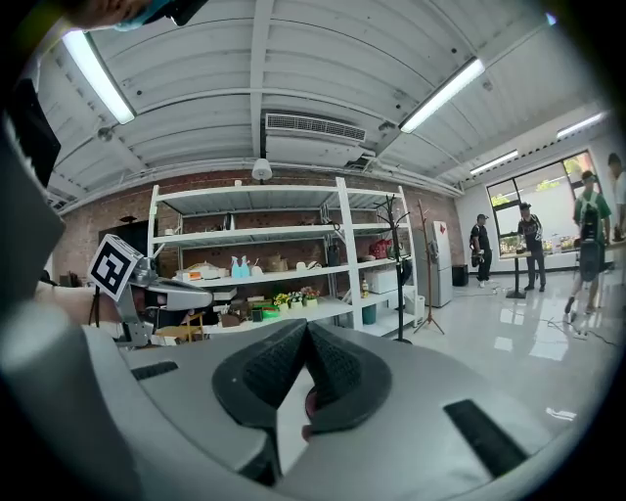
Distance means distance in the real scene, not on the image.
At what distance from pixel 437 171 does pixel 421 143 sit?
1.249m

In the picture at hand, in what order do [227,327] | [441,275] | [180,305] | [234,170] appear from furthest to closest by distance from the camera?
[441,275], [234,170], [227,327], [180,305]

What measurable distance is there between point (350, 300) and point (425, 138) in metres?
2.920

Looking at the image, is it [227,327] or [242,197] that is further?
[242,197]

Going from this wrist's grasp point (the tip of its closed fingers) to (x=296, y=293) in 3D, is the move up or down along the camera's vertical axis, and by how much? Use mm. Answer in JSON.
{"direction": "down", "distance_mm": 419}

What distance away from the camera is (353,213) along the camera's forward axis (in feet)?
7.513

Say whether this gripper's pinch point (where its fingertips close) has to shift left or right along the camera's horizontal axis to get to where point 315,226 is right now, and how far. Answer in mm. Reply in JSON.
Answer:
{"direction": "right", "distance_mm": 54}

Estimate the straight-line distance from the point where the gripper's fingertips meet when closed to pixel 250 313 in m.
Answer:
1.494

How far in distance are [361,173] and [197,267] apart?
9.006 ft

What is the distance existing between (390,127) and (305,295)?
7.146 ft

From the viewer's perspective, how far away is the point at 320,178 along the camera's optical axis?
2.201 m

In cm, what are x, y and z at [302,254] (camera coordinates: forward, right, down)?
(202.3, -10.7, 6.8)

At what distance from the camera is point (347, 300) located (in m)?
1.653

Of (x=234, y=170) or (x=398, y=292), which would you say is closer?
(x=398, y=292)

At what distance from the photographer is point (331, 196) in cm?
169.0

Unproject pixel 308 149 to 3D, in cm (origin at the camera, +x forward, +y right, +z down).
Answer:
(172.3, -2.5, -132.5)

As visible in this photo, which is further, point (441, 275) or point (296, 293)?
point (441, 275)

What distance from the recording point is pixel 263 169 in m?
1.360

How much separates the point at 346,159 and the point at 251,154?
4.888 feet

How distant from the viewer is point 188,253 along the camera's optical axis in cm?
158.9

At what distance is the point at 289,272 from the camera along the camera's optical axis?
4.306 feet

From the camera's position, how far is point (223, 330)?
108.1 centimetres

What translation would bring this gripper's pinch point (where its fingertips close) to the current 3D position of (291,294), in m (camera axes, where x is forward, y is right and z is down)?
(1.478, -0.197, 0.434)

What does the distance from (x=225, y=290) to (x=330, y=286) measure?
1340 mm

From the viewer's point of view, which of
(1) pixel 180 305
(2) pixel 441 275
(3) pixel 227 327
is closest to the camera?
(1) pixel 180 305

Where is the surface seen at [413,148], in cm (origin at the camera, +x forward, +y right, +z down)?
(208.8, 190.1, -188.4)

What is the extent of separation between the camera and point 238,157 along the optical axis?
202.0 centimetres
